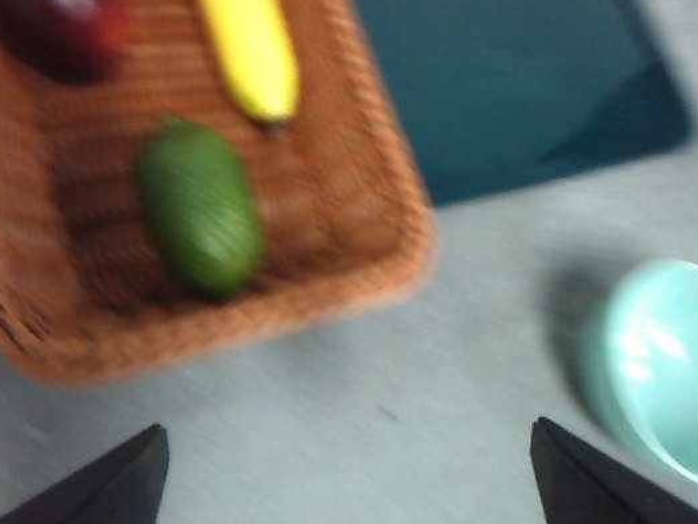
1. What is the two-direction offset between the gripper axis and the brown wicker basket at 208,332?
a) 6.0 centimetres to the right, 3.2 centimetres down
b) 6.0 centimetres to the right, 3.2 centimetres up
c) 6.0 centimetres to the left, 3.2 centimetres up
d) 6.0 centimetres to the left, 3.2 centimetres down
d) 6.0 centimetres to the left, 3.2 centimetres down
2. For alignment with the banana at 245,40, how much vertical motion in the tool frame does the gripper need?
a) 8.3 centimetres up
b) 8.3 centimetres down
a) 8.3 centimetres up
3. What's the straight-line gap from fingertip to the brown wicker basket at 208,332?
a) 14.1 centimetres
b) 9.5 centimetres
a) 14.1 centimetres
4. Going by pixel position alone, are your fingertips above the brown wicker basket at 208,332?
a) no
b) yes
a) no
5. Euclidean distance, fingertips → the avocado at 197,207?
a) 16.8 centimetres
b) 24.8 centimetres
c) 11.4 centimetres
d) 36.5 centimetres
a) 16.8 centimetres
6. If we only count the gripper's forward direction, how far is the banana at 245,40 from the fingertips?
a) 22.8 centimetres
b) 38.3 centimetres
a) 22.8 centimetres
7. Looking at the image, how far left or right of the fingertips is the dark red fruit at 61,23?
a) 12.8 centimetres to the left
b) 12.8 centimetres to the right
a) 12.8 centimetres to the left
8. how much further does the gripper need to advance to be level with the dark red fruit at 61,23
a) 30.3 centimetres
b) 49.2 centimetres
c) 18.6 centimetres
c) 18.6 centimetres
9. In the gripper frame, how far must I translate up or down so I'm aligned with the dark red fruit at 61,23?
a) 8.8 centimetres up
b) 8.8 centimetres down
a) 8.8 centimetres up
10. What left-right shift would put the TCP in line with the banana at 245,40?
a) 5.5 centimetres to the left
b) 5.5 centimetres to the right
a) 5.5 centimetres to the left
